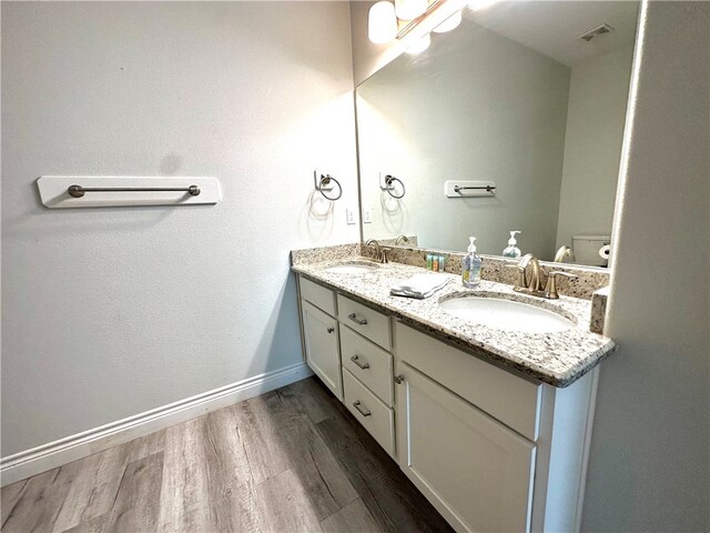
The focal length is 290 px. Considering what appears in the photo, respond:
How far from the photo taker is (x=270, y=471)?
122cm

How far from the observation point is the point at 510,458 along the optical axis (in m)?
0.67

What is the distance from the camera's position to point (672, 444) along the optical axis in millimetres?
616

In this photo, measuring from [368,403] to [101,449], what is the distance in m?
1.31

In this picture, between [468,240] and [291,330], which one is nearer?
[468,240]

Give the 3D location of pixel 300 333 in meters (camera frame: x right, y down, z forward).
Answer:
(-0.34, 0.42, 1.84)

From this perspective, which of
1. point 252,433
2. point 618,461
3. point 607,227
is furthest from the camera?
point 252,433

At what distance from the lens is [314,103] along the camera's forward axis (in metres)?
1.66

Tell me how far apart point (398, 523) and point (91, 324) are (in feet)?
4.91

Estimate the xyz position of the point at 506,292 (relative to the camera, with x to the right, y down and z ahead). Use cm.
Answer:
(53, 9, 102)

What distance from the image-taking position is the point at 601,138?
87 cm

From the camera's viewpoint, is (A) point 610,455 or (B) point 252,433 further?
(B) point 252,433

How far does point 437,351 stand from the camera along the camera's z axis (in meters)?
0.81

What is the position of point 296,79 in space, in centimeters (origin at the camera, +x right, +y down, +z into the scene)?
(-32, -102, 160)

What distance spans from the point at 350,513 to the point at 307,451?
1.11ft

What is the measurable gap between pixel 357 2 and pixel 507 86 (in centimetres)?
107

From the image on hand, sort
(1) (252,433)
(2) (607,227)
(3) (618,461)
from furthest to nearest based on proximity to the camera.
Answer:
(1) (252,433) > (2) (607,227) > (3) (618,461)

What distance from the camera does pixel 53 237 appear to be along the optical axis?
3.92 feet

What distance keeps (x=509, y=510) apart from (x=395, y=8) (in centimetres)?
193

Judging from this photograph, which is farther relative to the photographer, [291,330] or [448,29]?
[291,330]

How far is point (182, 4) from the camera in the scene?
1.31 meters

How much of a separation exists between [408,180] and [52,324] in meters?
1.81

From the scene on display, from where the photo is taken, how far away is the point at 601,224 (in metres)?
0.89
